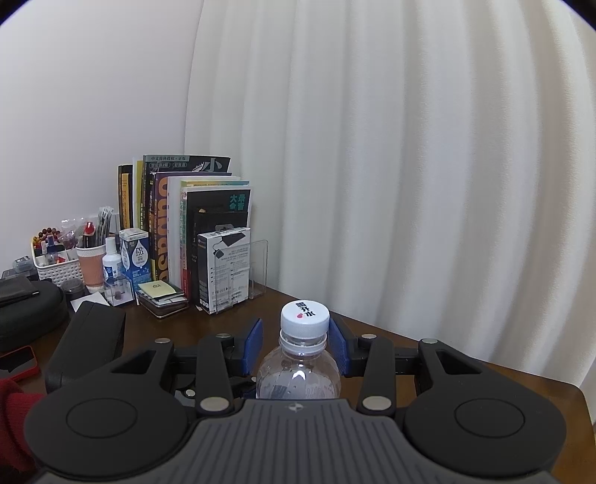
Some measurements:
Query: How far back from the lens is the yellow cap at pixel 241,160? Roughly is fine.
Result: There isn't a yellow cap in this view.
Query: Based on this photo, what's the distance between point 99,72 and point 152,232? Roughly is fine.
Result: 54 centimeters
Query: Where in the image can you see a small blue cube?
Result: I can't tell, because I don't see any small blue cube.
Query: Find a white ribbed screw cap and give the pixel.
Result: 304,319
